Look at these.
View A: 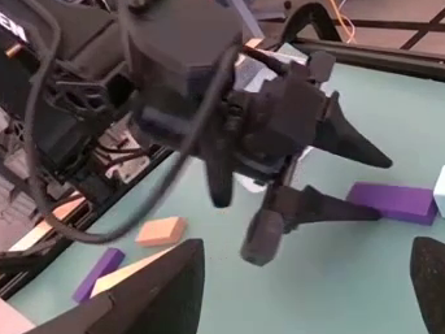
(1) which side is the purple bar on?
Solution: Right.
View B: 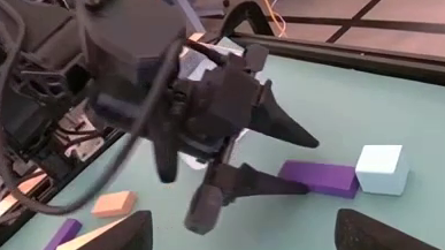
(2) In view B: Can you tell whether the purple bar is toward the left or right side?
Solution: Right.
